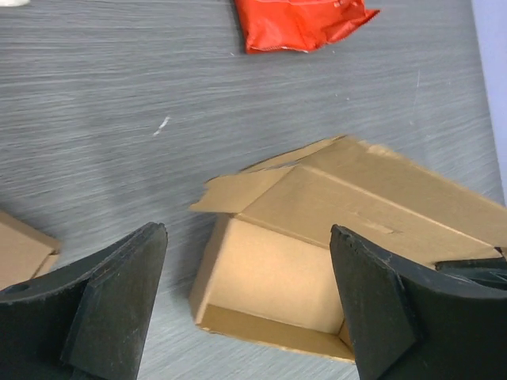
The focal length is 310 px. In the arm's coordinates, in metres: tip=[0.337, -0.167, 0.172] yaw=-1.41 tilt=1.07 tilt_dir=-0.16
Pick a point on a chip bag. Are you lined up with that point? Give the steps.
Chip bag: at (302, 25)
Where the gripper would land, going straight down: (163, 227)
Offset right in the picture ≈ 0.150 m
Offset up in the picture ≈ 0.237 m
Picture right, in the arm's axes = (cos(yaw), sin(yaw)) = (cos(-1.41), sin(-1.41)) = (0.160, -0.987)
Picture up, in the arm's axes = (-sin(yaw), cos(yaw)) = (0.987, 0.160)
Move = offset right × picture right + offset up × picture up = 0.150 × (0.160, -0.987) + 0.237 × (0.987, 0.160) = (0.258, -0.110) m
New position = tip + move = (0.337, -0.167) + (0.258, -0.110) = (0.595, -0.277) m
Distance to move = √(0.258² + (-0.110)²) = 0.280 m
Lined up (within 0.02 m)? 0.280 ≥ 0.02, so no
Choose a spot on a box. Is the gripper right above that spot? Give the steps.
Box: at (264, 289)
Where the gripper would land, going straight down: (163, 227)
Offset right in the picture ≈ 0.106 m
Offset up in the picture ≈ -0.065 m
Picture right, in the arm's axes = (cos(yaw), sin(yaw)) = (cos(-1.41), sin(-1.41)) = (0.160, -0.987)
Picture up, in the arm's axes = (-sin(yaw), cos(yaw)) = (0.987, 0.160)
Move = offset right × picture right + offset up × picture up = 0.106 × (0.160, -0.987) + (-0.065) × (0.987, 0.160) = (-0.047, -0.115) m
New position = tip + move = (0.337, -0.167) + (-0.047, -0.115) = (0.290, -0.282) m
Distance to move = √((-0.047)² + (-0.115)²) = 0.124 m
Lined up (within 0.02 m)? 0.124 ≥ 0.02, so no
